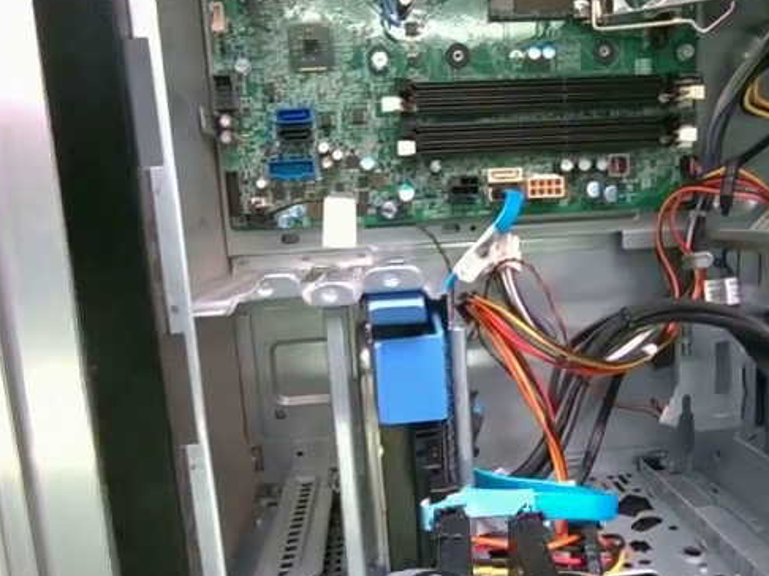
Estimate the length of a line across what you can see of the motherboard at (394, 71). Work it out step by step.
Physical size ≈ 24.8 cm
Opposite edges: (212, 78), (694, 62)
Size in the image = sqrt((694 - 212)^2 + (78 - 62)^2) = 482 px
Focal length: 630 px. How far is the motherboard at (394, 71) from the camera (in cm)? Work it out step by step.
Distance from the camera = focal length * physical size / size in the image = 630 * 24.8 / 482 = 32.4 cm
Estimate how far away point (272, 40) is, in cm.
30.8
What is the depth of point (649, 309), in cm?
29.6
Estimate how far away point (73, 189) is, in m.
0.159
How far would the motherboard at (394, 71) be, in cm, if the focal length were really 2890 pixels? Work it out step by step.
Distance from the camera = focal length * physical size / size in the image = 2890 * 24.8 / 482 = 148.7 cm
